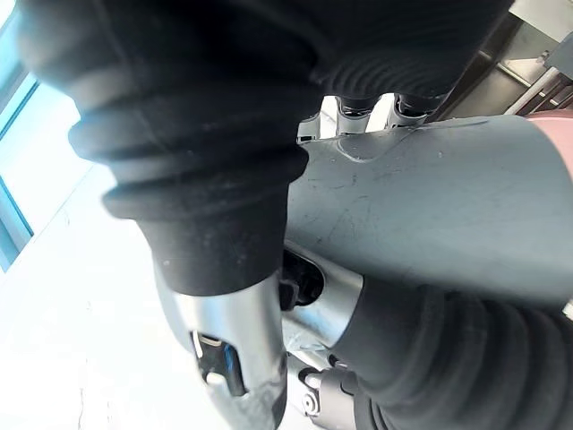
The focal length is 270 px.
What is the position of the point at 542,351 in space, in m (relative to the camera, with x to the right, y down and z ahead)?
(0.063, 0.030, 0.063)

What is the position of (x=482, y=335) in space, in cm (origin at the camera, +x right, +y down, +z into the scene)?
(5.0, 2.7, 6.7)

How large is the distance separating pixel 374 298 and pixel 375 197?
0.039 meters

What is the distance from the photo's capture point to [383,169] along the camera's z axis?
3.95 inches

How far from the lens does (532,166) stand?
0.088 metres

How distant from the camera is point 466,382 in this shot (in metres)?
0.065

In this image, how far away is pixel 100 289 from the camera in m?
0.619

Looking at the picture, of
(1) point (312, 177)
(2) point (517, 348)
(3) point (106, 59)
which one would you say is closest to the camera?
(3) point (106, 59)

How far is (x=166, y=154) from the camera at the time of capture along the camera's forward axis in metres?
0.049

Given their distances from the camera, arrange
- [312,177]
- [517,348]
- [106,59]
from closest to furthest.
[106,59] < [517,348] < [312,177]

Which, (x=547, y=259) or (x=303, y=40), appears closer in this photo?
(x=303, y=40)

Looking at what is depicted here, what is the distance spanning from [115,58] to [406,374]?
0.301 feet

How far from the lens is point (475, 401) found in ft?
0.211

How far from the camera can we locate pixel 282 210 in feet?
0.205

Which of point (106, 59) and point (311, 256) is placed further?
point (311, 256)

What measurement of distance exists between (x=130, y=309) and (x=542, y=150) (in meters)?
0.692

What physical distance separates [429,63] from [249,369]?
86mm

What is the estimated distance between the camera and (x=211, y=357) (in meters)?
0.064

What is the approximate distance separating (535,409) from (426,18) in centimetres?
9.0

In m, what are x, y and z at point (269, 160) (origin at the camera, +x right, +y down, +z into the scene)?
(-0.002, -0.013, 0.054)

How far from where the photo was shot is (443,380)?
67mm

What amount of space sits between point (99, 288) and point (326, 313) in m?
0.703
